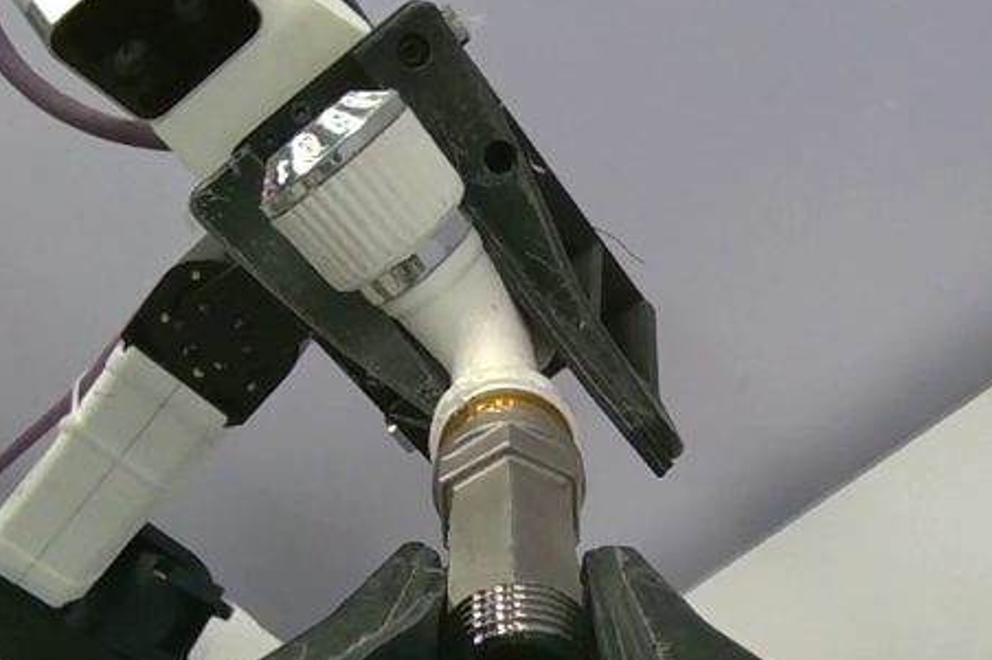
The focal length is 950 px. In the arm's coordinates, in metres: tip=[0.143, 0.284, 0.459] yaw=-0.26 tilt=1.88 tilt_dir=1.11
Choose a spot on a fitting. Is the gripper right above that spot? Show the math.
Fitting: pixel (512, 558)
Going straight down, the gripper lands at: (517, 559)
Error right in the image ~ 0.007 m
Error up in the image ~ -0.018 m
Image right, in the arm's axes = (cos(yaw), sin(yaw)) = (cos(-0.26), sin(-0.26)) = (0.966, -0.257)
Image up, in the arm's axes = (-sin(yaw), cos(yaw)) = (0.257, 0.966)
Move = error right * image right + error up * image up = 0.007 * (0.966, -0.257) + (-0.018) * (0.257, 0.966) = (0.002, -0.019) m
Target = tip + move = (0.143, 0.284) + (0.002, -0.019) = (0.145, 0.265) m
Length of the move = sqrt(0.002**2 + (-0.019)**2) = 0.019 m
Lined up (within 0.02 m)? 0.019 < 0.02, so yes
